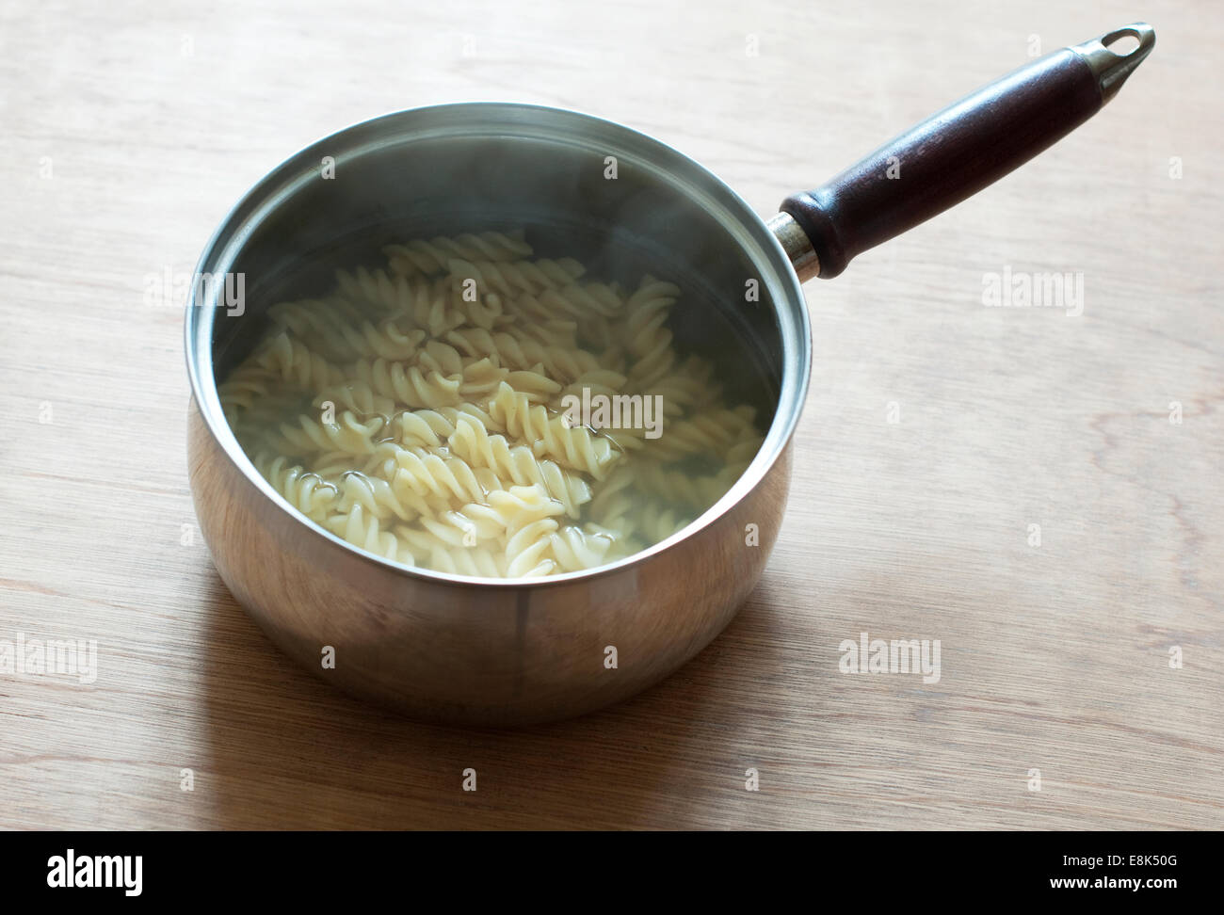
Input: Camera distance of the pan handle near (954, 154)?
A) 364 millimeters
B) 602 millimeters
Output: B
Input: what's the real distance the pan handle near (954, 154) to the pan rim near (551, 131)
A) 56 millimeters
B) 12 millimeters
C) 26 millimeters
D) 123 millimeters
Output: D
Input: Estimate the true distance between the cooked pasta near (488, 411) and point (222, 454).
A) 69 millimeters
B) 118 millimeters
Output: B
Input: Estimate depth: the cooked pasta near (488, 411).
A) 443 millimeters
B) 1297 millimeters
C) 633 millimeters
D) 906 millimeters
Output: C
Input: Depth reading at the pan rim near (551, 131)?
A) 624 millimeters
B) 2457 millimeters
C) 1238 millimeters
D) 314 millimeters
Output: A
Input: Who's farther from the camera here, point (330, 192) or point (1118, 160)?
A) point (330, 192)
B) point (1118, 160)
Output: B
